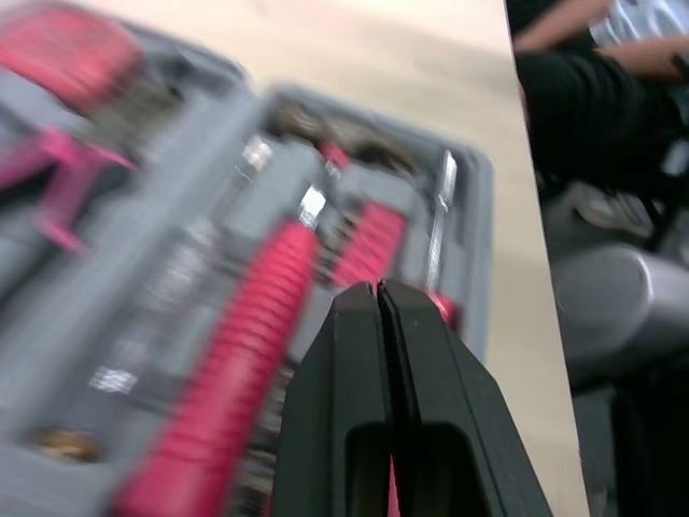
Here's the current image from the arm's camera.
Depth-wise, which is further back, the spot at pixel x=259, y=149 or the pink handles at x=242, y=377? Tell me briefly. The spot at pixel x=259, y=149.
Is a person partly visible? Yes, at the upper right
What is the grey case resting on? A light-coloured tabletop
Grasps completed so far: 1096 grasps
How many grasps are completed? 1096 grasps
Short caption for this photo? Gripper over an open tool kit
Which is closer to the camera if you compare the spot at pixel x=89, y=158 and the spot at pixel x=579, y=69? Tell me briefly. Should be the spot at pixel x=89, y=158.
